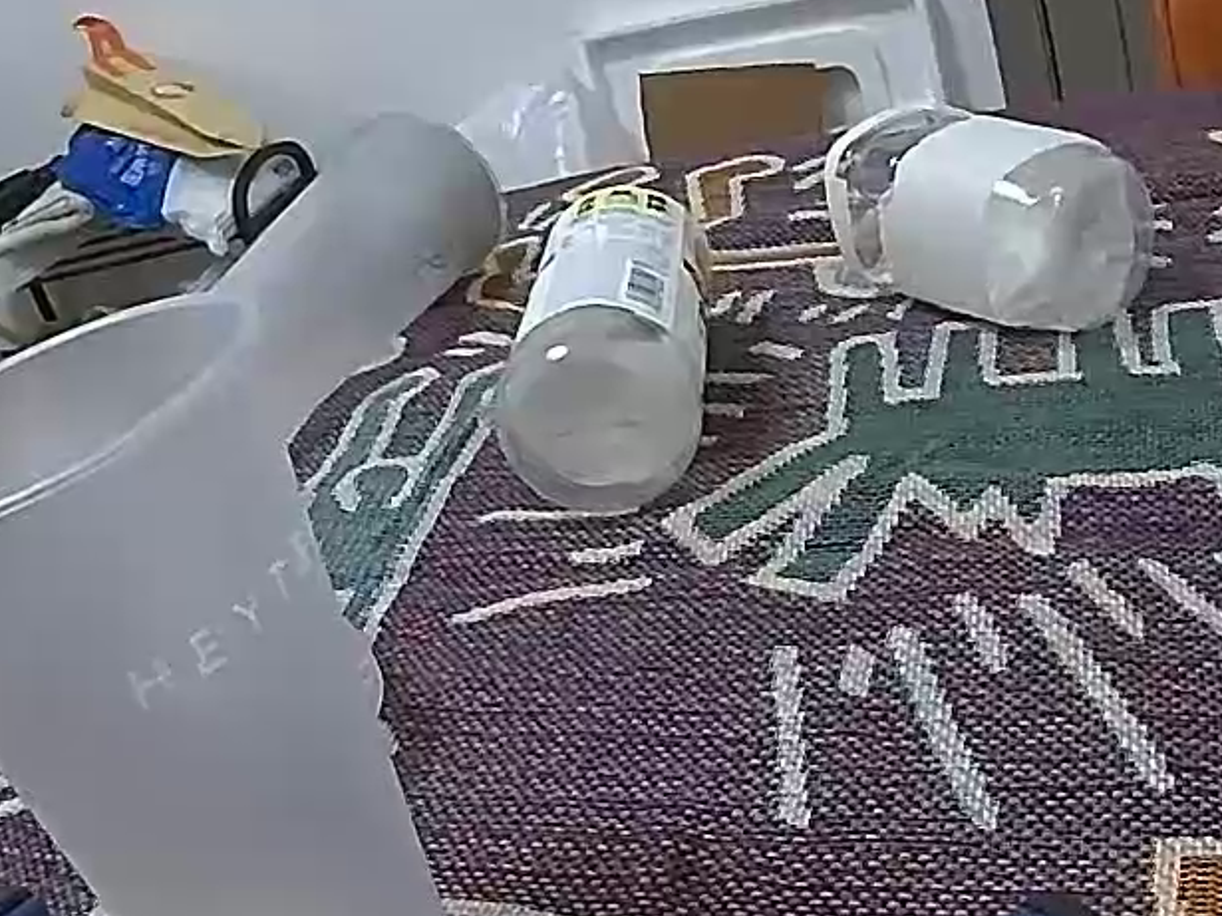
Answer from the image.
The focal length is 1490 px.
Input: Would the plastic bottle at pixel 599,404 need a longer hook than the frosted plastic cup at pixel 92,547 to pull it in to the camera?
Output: yes
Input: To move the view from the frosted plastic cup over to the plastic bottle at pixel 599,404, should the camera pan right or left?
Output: right
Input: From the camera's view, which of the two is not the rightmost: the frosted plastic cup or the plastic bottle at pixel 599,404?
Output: the frosted plastic cup
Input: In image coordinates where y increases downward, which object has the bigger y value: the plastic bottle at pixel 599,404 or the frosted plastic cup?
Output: the frosted plastic cup
